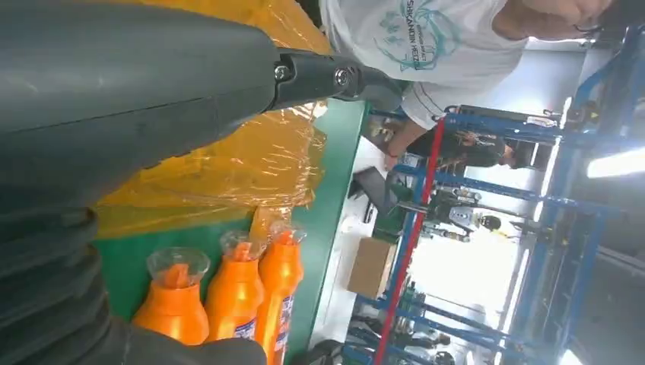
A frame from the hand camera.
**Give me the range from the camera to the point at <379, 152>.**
119.7 centimetres.

